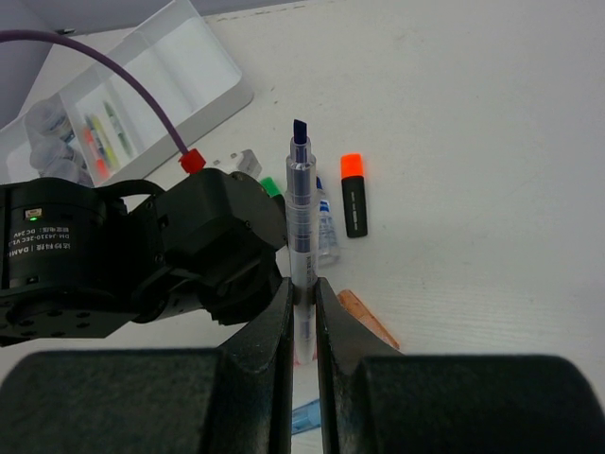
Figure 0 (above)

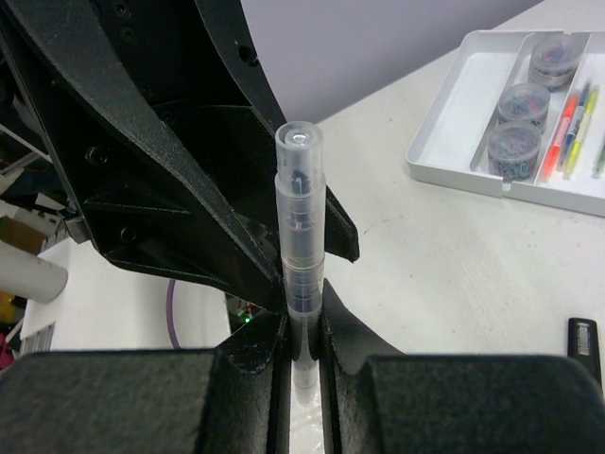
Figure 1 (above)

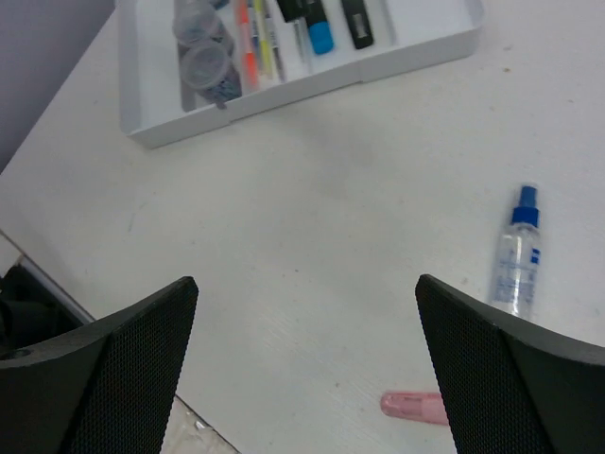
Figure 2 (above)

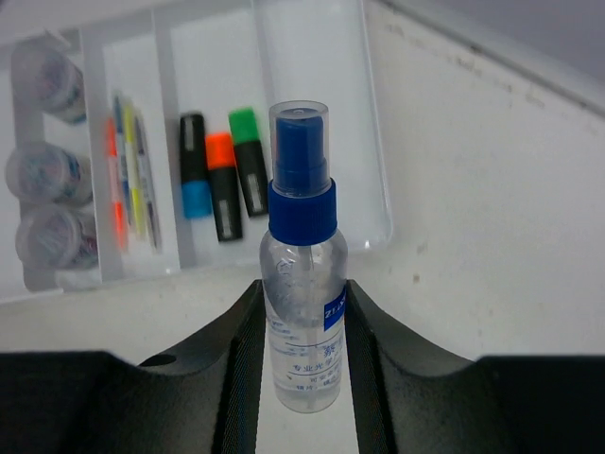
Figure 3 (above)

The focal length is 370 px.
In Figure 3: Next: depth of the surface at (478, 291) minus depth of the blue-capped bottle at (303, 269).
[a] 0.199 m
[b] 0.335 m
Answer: [a]
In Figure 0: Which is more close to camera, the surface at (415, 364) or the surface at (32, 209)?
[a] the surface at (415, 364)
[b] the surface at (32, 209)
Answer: [a]
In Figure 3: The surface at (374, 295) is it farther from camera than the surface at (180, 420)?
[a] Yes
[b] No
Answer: [a]
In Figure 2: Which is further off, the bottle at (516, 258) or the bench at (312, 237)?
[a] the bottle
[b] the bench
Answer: [b]
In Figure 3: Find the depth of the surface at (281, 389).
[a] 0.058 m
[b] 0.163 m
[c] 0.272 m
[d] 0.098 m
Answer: [b]
